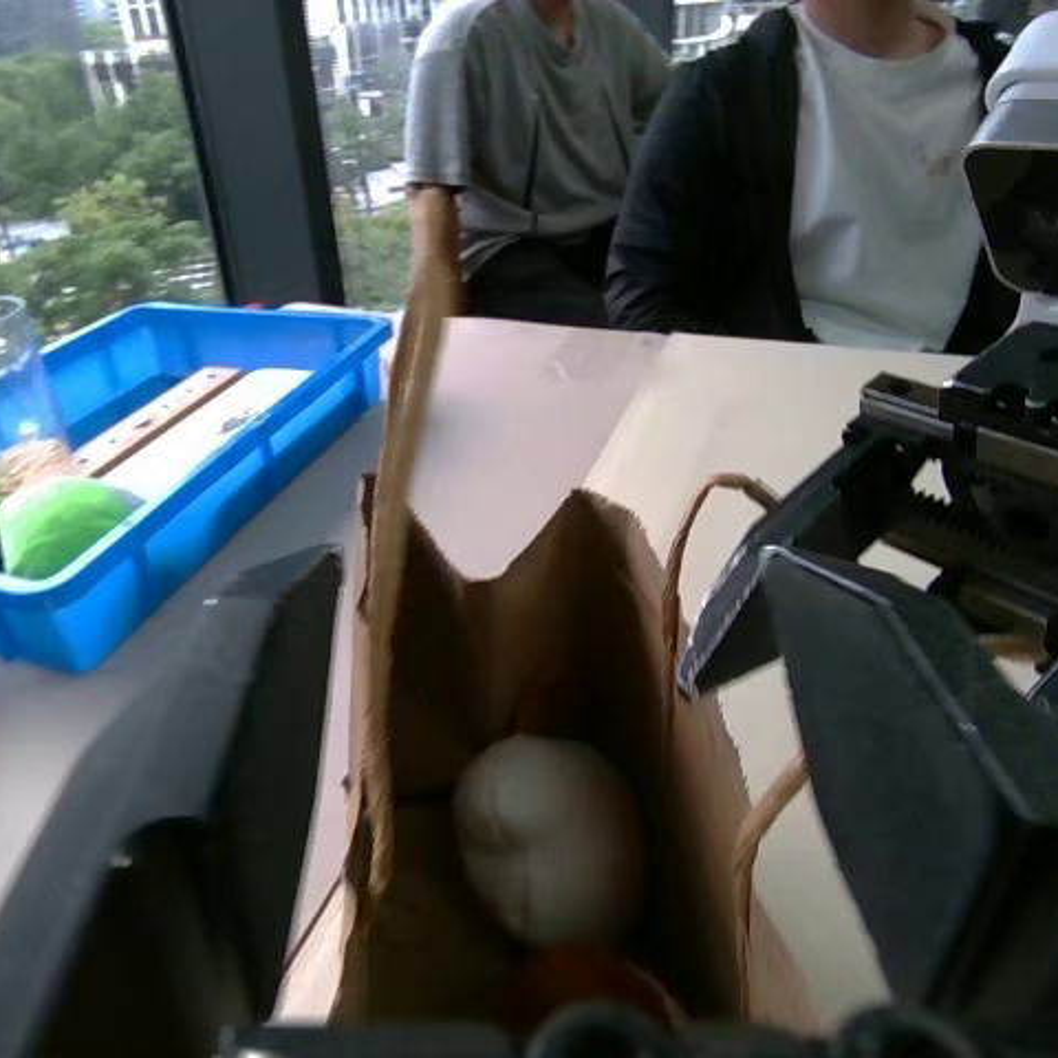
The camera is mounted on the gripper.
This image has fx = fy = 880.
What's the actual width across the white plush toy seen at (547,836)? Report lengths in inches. roughly 2.0 inches
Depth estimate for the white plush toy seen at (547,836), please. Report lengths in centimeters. roughly 22.9 centimeters
